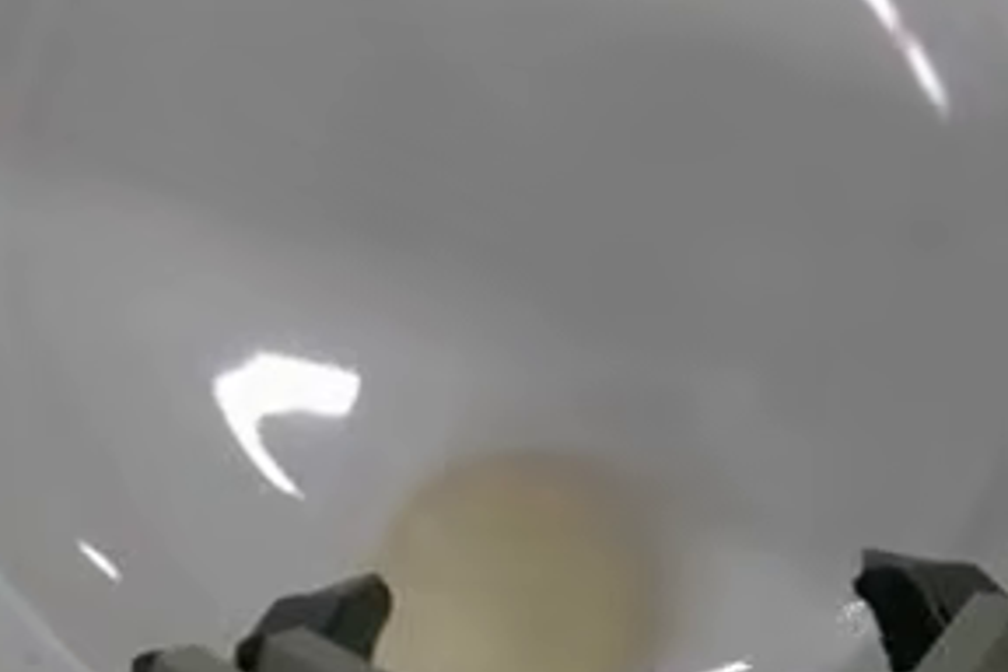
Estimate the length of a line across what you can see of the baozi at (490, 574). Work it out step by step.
True size ≈ 7.8 cm
Endpoints: (383, 574), (659, 574)
Size in pixels = 659 - 383 = 276 px
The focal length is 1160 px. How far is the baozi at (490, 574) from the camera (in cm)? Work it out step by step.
Distance = focal length · true size / size in pixels = 1160 · 7.8 / 276 = 32.8 cm
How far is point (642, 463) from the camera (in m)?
0.329
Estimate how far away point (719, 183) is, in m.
0.326
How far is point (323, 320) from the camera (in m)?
0.321
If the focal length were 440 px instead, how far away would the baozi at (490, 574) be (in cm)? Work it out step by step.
Distance = focal length · true size / size in pixels = 440 · 7.8 / 276 = 12.4 cm
